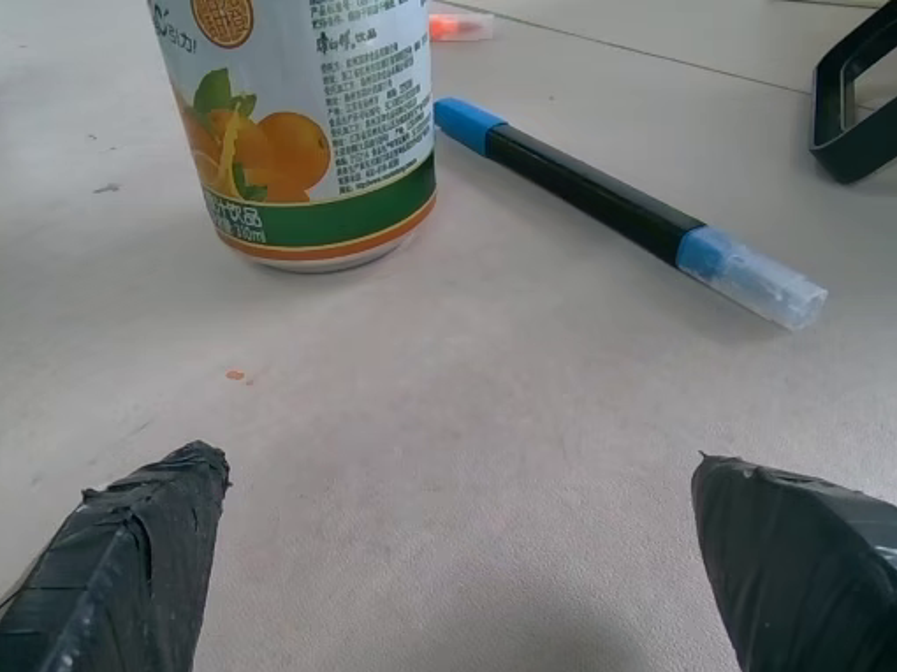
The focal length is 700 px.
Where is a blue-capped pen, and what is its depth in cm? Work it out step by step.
Position in the image: (764, 285)
Opposite edges: (616, 229), (637, 190)
Apparent size = √((637 - 616)² + (229 - 190)²) = 44 px
Actual size ≈ 1.1 cm
Distance = focal length × actual size / apparent size = 700 × 1.1 / 44 = 17.5 cm
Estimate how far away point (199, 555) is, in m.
0.10
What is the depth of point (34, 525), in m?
0.14
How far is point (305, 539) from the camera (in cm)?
12.9
